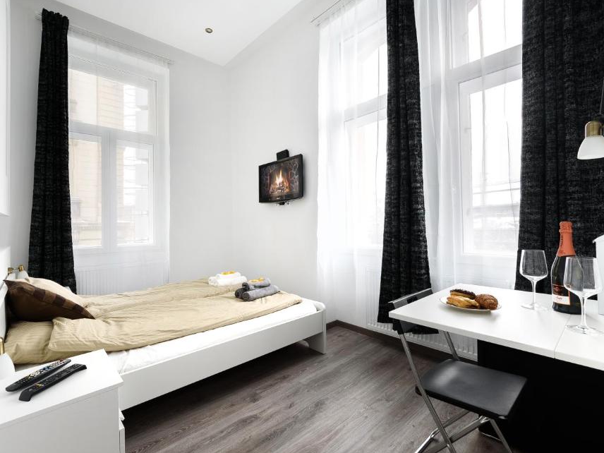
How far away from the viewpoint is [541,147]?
6.17ft

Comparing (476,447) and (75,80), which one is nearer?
(476,447)

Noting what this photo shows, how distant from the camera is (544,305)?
1.41 metres

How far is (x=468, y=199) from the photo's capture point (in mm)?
2254

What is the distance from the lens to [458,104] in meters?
2.30

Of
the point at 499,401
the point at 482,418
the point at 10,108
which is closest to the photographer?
the point at 499,401

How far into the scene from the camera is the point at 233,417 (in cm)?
169

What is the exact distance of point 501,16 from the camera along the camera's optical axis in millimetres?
2075

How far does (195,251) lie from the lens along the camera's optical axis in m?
4.04

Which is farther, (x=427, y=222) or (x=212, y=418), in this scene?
(x=427, y=222)

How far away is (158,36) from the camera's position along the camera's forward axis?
3545 mm

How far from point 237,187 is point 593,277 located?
3.95m

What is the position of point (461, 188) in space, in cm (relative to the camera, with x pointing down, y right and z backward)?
(-28, 117, -228)

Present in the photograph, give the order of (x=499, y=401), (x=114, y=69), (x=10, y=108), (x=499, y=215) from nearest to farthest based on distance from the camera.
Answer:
(x=499, y=401), (x=499, y=215), (x=10, y=108), (x=114, y=69)

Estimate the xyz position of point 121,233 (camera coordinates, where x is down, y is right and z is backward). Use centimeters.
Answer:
(8, -211, -331)

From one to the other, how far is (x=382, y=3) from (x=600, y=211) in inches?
90.6

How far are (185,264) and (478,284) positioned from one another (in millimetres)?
3320

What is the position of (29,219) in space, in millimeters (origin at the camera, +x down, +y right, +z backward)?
(-68, -2738, -2798)

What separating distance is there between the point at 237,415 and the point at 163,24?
13.2 ft

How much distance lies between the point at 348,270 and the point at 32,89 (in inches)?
145

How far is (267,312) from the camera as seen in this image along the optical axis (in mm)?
2256

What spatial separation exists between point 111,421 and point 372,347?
83.2 inches
